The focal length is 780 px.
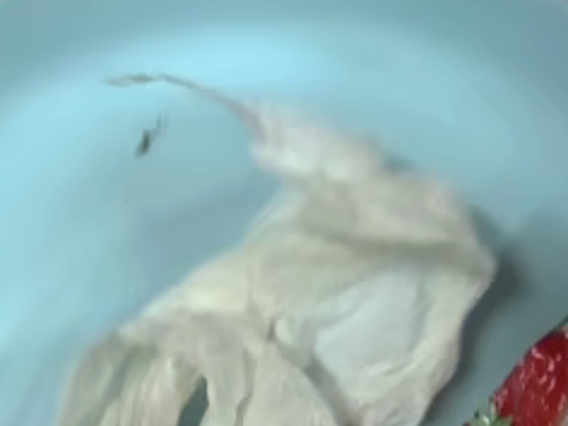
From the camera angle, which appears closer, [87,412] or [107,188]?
[87,412]

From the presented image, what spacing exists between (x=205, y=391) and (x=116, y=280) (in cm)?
2.8

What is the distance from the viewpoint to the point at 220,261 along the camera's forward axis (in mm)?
129

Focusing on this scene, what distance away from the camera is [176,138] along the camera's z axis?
0.466 feet

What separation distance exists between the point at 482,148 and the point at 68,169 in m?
0.074

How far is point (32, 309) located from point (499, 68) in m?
0.091

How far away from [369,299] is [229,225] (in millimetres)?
30

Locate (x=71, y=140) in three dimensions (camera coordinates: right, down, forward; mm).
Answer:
(-39, -13, 143)

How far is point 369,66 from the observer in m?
0.145

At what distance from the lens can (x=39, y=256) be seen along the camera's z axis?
136mm

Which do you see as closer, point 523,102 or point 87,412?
point 87,412

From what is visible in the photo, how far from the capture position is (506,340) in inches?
5.06

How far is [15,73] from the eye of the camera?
14.2 centimetres

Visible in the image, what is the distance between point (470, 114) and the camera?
0.142m

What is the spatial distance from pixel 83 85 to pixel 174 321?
0.050 m

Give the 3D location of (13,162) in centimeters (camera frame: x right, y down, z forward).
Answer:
(-4.9, -0.9, 14.2)

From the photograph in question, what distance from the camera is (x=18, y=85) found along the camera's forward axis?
143mm

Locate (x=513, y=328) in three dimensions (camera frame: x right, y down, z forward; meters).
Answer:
(0.038, 0.019, 0.129)

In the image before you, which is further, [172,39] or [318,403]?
[172,39]

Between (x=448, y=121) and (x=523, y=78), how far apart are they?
0.015 m

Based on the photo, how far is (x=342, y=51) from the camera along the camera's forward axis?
144 mm
